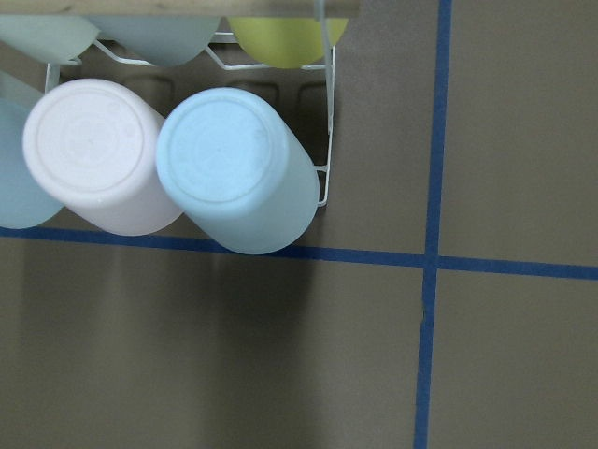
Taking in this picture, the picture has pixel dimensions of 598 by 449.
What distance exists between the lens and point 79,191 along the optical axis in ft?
0.60

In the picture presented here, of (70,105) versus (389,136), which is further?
(389,136)

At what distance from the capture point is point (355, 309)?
32.7 cm

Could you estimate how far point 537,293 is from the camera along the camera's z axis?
12.52 inches

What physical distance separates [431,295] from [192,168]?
0.22 metres

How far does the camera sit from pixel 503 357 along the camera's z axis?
0.32m

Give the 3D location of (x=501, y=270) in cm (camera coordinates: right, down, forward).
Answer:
(14.9, 3.5, 32.1)

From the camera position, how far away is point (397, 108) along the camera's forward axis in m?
0.34

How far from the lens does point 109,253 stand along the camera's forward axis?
0.34 metres

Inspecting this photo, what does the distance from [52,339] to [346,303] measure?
9.19 inches

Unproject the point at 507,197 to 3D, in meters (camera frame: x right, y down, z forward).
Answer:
(0.156, -0.019, 0.325)

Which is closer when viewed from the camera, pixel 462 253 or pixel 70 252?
pixel 462 253

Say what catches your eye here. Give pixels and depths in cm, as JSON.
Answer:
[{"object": "blue cup", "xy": [239, 173], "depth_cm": 17.6}]

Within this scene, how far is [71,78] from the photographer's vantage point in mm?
354

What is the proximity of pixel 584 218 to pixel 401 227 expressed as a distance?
134mm

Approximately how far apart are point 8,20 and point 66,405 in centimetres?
27.9

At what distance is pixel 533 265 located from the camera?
1.047 ft

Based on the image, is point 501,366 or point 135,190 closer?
point 135,190
